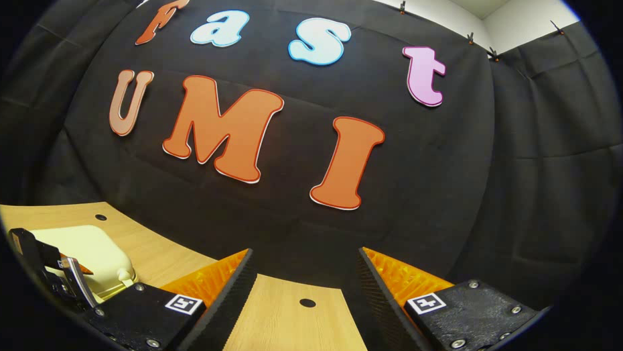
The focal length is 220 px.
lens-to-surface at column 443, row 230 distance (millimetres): 668
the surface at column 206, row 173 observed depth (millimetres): 609
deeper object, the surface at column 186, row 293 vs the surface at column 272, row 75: surface at column 272, row 75
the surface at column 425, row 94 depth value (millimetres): 627
